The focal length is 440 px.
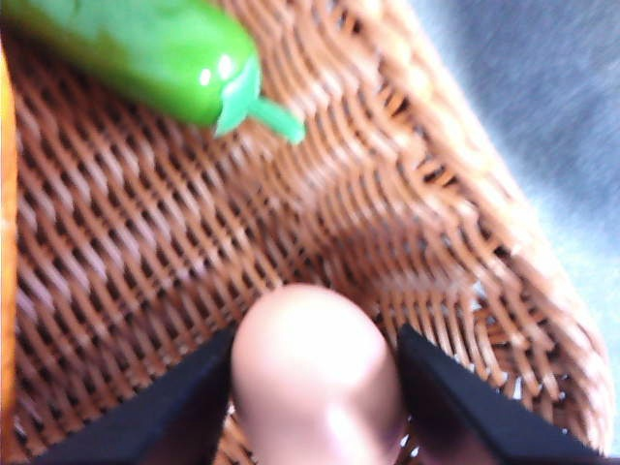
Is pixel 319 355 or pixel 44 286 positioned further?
pixel 44 286

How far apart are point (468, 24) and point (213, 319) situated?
151mm

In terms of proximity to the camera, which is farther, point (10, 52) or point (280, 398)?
point (10, 52)

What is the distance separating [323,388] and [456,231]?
0.172ft

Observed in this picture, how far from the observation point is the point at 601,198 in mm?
192

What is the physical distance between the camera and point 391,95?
0.107 m

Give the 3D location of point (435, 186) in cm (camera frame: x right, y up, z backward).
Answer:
(2.9, 1.2, -11.2)

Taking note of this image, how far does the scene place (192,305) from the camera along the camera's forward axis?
137 mm

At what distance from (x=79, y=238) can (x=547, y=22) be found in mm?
200

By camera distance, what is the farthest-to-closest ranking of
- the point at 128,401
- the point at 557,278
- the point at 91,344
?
1. the point at 91,344
2. the point at 557,278
3. the point at 128,401

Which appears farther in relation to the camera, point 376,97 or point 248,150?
point 248,150

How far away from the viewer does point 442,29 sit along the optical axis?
17.6 cm

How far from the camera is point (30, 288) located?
0.409 ft

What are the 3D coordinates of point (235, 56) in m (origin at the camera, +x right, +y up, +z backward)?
(-0.021, 0.043, -0.109)

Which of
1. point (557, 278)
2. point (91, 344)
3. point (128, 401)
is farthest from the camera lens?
point (91, 344)

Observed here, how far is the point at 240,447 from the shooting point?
13.8 cm

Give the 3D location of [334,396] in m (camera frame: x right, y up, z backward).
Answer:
(0.003, -0.035, -0.094)

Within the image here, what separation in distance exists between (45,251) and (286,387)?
0.083m

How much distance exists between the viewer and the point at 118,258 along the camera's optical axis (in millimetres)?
131

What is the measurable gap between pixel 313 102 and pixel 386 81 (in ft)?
0.075

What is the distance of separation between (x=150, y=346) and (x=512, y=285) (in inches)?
4.09

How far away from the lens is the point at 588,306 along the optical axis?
0.619 ft

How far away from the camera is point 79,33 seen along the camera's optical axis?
10.6 cm
